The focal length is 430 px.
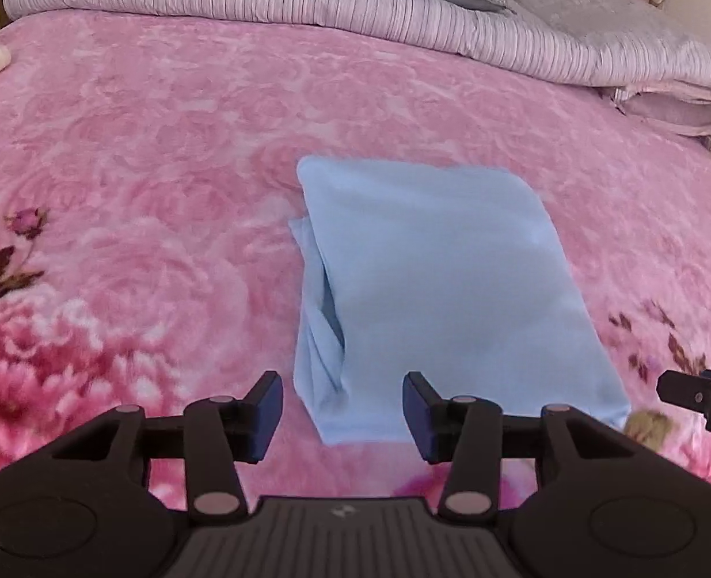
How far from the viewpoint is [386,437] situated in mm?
236

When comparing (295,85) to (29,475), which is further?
(295,85)

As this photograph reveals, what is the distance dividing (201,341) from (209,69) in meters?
0.470

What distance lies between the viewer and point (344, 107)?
532 millimetres

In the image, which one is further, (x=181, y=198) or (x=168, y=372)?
(x=181, y=198)

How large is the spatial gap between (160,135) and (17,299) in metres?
0.250

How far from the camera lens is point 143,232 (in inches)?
12.29

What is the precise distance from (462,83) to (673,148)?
590 millimetres

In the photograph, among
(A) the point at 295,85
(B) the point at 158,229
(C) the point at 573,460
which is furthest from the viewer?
(A) the point at 295,85

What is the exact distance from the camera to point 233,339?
0.267 meters

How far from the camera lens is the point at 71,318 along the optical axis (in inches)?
9.55

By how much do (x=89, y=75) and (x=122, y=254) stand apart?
1.355 ft

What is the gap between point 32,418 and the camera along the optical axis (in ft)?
0.643

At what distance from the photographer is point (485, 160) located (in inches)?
20.45

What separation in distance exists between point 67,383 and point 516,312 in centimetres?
28.7

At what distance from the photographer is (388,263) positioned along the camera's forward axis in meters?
0.283

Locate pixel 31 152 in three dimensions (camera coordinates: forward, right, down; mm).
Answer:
(354, -350, -147)

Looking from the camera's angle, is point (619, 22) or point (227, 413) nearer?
point (227, 413)

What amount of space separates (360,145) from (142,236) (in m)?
0.271

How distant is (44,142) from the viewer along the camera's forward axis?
369 mm

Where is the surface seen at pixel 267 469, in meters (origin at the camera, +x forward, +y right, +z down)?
(0.221, -0.048, 0.100)

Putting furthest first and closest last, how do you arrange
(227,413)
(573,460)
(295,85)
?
(295,85) → (227,413) → (573,460)

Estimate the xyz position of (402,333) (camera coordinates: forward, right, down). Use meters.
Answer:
(0.247, 0.027, 0.026)
